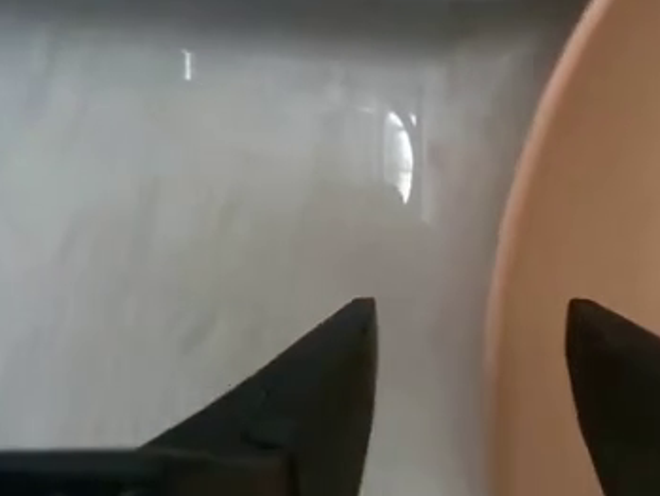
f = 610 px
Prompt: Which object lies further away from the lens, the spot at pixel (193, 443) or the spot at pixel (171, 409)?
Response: spot at pixel (171, 409)

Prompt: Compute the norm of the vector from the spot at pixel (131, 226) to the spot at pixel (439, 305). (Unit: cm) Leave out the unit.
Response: 6.7

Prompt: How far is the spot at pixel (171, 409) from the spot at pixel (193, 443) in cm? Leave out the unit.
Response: 7.5

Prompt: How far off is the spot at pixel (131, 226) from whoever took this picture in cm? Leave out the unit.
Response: 13.1

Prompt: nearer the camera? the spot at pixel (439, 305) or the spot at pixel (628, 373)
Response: spot at pixel (628, 373)

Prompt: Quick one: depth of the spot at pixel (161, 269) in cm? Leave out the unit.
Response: 13.2

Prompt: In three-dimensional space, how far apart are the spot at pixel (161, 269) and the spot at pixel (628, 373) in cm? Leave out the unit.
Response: 9.3

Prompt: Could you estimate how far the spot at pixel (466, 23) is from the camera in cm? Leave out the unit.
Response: 13.2

